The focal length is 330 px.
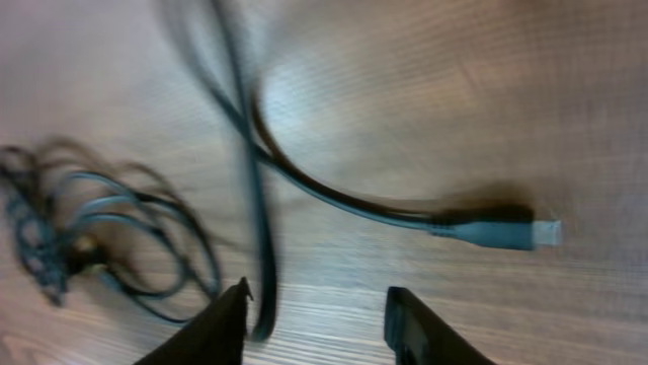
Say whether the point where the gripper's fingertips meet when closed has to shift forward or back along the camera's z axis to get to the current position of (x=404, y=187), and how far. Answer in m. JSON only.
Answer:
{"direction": "forward", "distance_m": 0.050}

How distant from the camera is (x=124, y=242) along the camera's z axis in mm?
271

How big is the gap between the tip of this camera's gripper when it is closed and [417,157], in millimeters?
74

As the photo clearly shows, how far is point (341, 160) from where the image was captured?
0.507ft

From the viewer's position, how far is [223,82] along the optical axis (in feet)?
0.560

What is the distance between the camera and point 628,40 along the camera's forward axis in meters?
0.097

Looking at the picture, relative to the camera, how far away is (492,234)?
13.3 cm

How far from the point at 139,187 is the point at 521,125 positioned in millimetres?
236

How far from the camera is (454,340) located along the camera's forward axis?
6.4 cm

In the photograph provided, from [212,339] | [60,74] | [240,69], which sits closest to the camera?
[212,339]

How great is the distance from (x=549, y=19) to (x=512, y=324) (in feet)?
0.397

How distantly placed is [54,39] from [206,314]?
0.253 m

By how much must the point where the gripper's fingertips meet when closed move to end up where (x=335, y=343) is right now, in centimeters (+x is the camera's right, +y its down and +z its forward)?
(0.9, 6.2, 10.2)

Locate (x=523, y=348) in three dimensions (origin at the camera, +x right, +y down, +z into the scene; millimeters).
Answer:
(90, 74, 144)

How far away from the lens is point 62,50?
0.734 ft

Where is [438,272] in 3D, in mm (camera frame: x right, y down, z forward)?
(54, 42, 151)

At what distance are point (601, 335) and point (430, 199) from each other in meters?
0.083

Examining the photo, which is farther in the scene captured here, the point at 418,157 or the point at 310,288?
the point at 310,288

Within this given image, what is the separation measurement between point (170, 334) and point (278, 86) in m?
0.248

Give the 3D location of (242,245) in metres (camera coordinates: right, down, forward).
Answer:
(-0.049, 0.040, 0.205)

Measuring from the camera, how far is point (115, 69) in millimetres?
206

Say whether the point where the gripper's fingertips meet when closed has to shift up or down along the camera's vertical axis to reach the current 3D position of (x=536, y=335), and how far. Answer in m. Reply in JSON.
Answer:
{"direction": "down", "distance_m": 0.031}

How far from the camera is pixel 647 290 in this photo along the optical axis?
11.6cm

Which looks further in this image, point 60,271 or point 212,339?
point 60,271

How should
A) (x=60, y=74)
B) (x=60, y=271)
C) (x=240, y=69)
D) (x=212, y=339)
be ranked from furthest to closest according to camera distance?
(x=60, y=271) > (x=60, y=74) > (x=240, y=69) > (x=212, y=339)

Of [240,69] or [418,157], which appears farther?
[240,69]

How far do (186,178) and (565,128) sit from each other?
0.643ft
